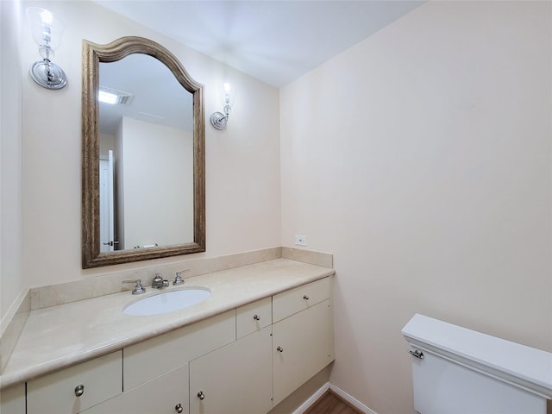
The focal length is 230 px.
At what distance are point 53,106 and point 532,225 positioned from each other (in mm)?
2306

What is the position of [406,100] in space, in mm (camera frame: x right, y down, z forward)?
(790, -644, 1390)

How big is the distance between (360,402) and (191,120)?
7.58ft

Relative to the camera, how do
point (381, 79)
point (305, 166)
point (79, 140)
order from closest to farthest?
point (79, 140), point (381, 79), point (305, 166)

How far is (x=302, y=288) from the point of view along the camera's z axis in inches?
59.3

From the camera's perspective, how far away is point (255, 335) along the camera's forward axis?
1.24m

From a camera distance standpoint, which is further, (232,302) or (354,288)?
(354,288)

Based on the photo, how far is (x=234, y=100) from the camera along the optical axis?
1.87 meters

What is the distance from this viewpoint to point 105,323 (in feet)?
3.13

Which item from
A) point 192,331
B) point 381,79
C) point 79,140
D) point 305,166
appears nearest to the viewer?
point 192,331

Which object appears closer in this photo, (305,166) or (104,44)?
(104,44)

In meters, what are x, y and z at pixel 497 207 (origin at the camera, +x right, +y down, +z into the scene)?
(1.04, 0.00, 1.08)

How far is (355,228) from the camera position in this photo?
5.36ft

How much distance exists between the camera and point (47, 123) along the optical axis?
1.13 meters

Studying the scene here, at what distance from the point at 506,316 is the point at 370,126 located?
1.23 metres

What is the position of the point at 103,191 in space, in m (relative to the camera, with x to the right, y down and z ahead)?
(-0.95, -0.09, 1.27)

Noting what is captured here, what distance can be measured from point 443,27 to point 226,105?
1405mm

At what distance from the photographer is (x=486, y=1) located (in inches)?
43.6

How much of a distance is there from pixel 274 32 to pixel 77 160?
1.41 m

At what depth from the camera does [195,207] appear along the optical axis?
5.38ft

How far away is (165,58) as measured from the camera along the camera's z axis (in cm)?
150

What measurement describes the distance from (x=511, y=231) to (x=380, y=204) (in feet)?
2.00

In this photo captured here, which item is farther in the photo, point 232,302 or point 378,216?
point 378,216
